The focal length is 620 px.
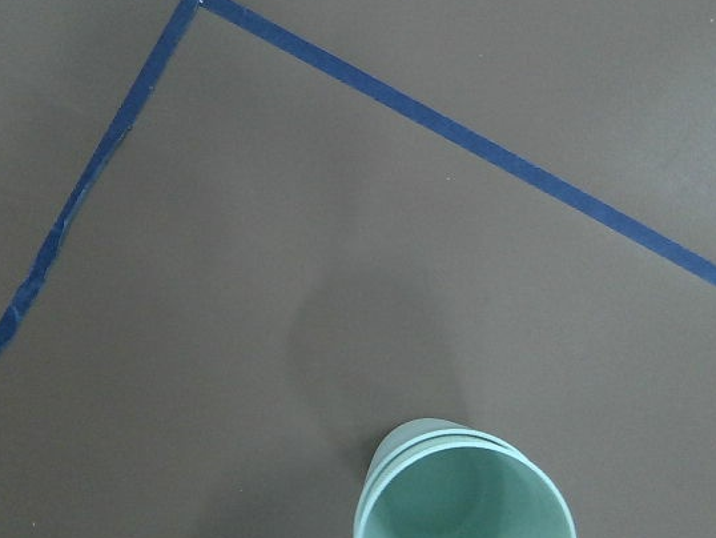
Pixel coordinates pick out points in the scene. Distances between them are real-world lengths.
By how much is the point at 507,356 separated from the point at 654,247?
3.72 inches

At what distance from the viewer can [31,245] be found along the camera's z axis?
0.30 meters

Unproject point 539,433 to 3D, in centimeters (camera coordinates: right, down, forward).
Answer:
(9.2, 8.3, 30.9)

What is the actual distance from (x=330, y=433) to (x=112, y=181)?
164mm

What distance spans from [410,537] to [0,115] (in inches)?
11.34

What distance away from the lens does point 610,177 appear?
316 mm

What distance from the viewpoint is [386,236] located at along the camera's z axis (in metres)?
0.31

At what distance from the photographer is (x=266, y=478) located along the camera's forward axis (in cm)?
30.3

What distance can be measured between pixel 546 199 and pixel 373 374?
12.5 cm

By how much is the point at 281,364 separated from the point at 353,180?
0.323 feet

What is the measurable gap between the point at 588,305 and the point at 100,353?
244 millimetres

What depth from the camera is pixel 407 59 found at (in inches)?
12.39

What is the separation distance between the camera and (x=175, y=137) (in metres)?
0.31

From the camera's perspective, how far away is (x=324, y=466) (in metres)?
0.30

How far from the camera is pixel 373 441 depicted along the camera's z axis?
12.04 inches

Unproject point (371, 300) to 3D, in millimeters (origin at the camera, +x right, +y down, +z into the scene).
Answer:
(7, 16, 309)

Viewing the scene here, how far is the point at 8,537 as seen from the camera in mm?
298

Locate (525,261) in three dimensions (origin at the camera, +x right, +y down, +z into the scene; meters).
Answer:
(0.085, -0.004, 0.312)
